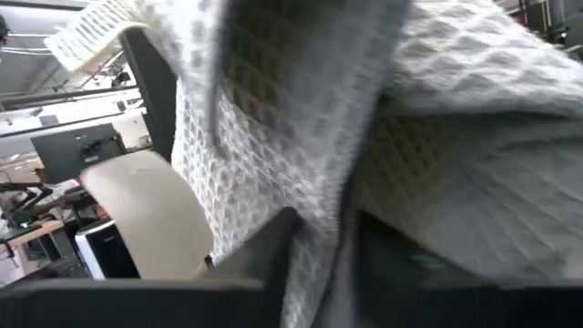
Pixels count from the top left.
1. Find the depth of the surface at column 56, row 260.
232.9 cm.
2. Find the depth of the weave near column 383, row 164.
9.7 cm.
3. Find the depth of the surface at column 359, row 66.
7.4 cm.
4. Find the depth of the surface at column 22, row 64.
393.0 cm.
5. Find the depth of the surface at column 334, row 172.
8.5 cm.
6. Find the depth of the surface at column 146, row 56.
145.8 cm.
